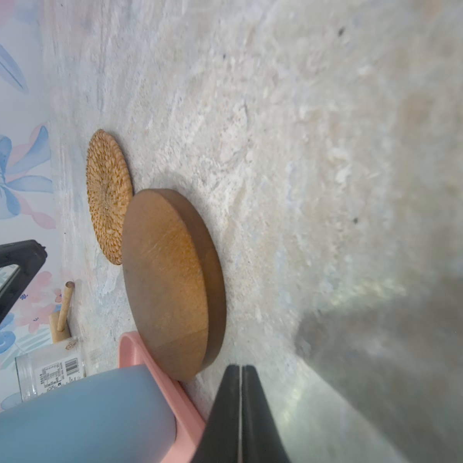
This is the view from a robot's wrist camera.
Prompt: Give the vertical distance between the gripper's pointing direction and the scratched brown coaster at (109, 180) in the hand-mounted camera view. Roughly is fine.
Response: up 3 cm

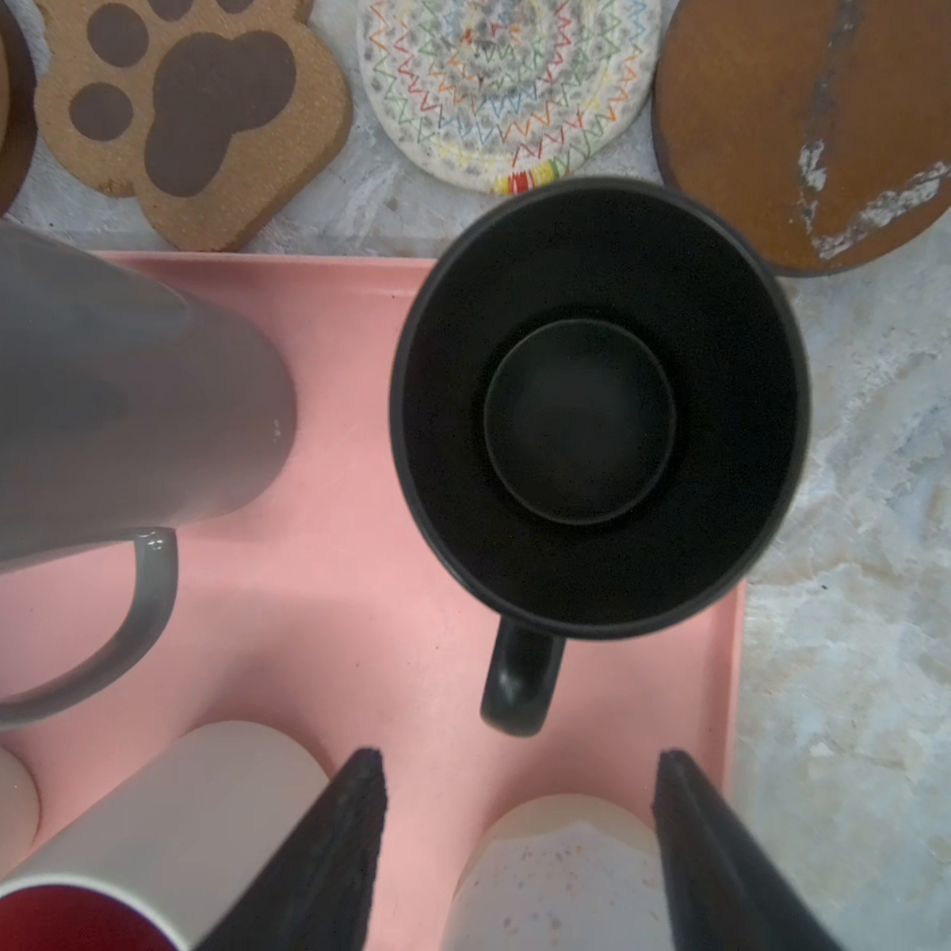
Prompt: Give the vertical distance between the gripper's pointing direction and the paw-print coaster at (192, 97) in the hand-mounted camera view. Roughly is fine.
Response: up 12 cm

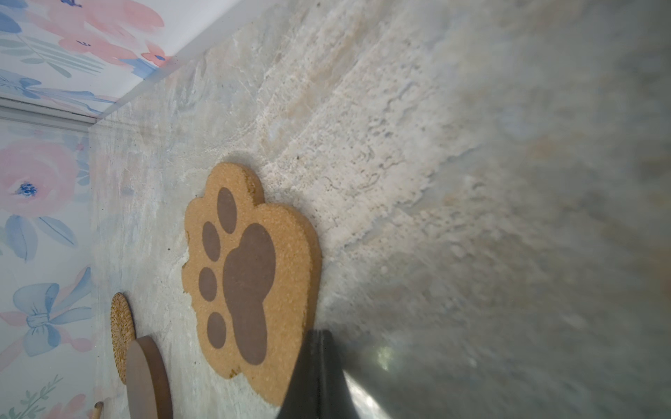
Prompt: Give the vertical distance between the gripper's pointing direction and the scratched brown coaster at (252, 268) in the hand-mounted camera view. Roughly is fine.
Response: up 1 cm

